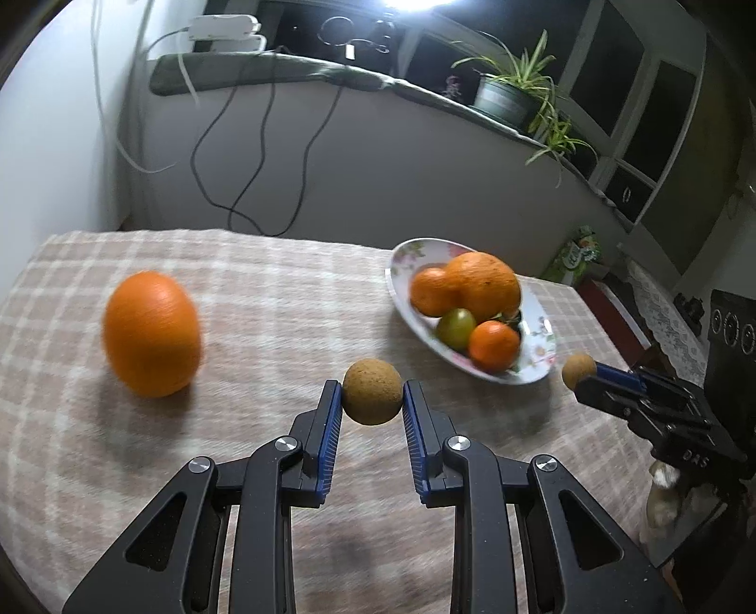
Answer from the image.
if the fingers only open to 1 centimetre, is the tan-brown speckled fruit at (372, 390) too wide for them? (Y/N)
Y.
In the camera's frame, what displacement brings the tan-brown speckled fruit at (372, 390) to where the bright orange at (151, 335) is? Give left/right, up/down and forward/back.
10.7 centimetres left, 1.9 centimetres up and 0.2 centimetres forward.
